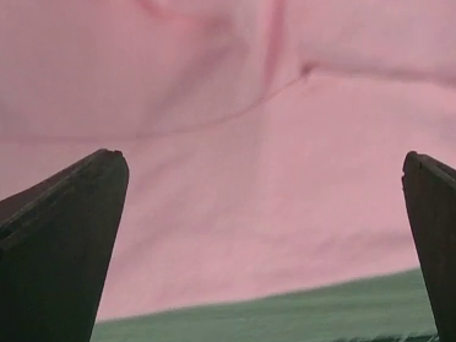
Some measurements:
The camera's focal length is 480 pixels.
How far are the gripper fingertips from the pink cloth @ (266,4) in mm? A rough figure will do.
About 149 millimeters.
